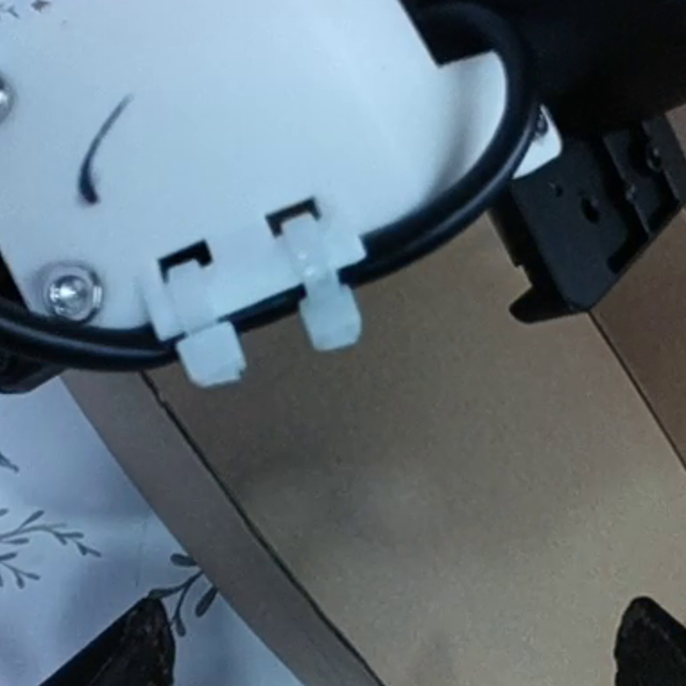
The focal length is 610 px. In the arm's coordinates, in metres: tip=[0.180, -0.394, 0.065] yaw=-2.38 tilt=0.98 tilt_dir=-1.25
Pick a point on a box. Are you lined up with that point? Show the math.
Box: at (437, 507)
Spot straight below the gripper: (266, 617)
Gap right in the image ≈ 0.052 m
Gap up in the image ≈ 0.032 m
Image right, in the arm's axes = (cos(yaw), sin(yaw)) = (cos(-2.38), sin(-2.38)) = (-0.724, -0.690)
Image up, in the arm's axes = (-sin(yaw), cos(yaw)) = (0.690, -0.724)
Move = gap right × image right + gap up × image up = 0.052 × (-0.724, -0.690) + 0.032 × (0.690, -0.724) = (-0.016, -0.059) m
New position = tip + move = (0.180, -0.394) + (-0.016, -0.059) = (0.164, -0.453) m
Length of the move = √((-0.016)² + (-0.059)²) = 0.061 m
Lined up (within 0.02 m)? 0.061 ≥ 0.02, so no
